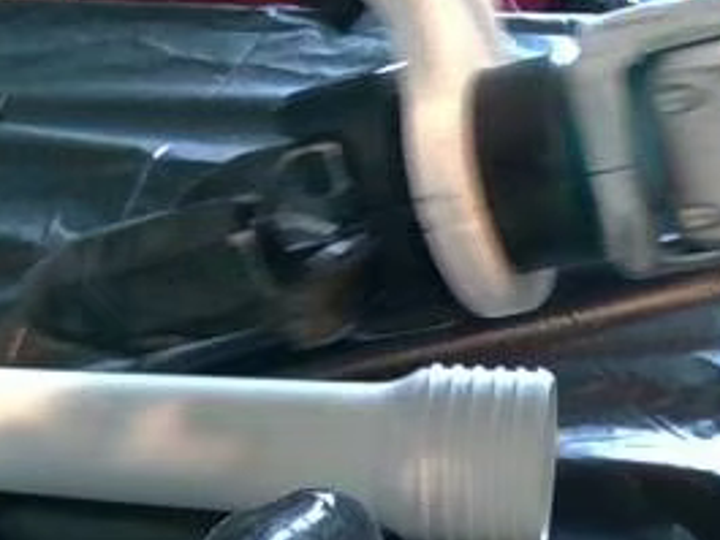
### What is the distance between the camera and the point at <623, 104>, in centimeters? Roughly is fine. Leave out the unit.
23

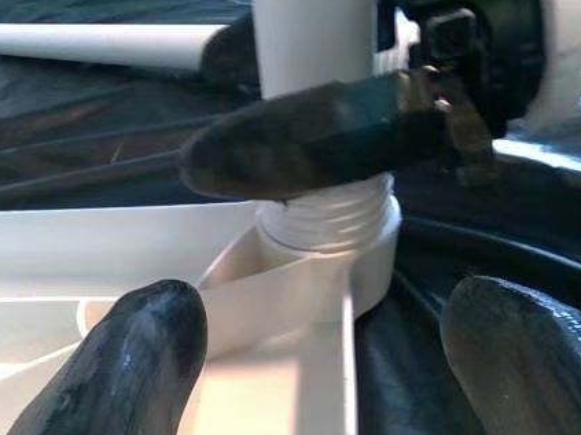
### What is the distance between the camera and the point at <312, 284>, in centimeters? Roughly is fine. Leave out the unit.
19

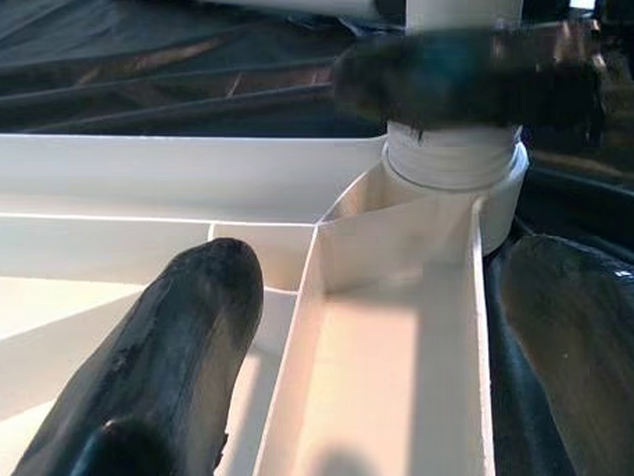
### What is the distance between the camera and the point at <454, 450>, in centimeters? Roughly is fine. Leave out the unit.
15

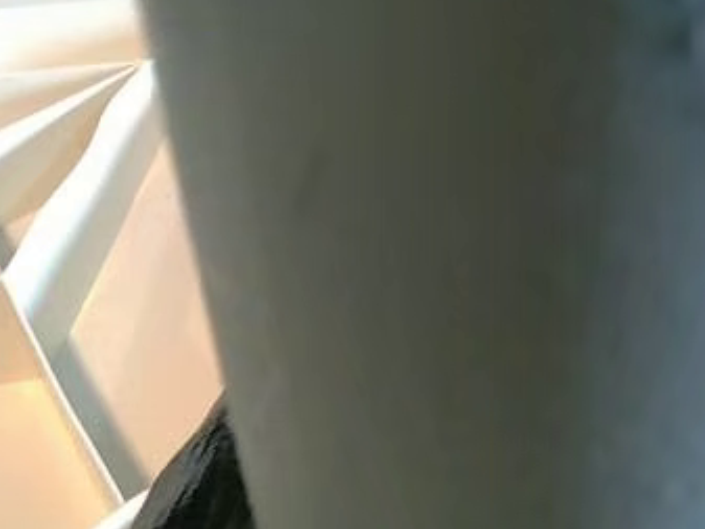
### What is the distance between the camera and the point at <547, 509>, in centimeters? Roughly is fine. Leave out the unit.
5

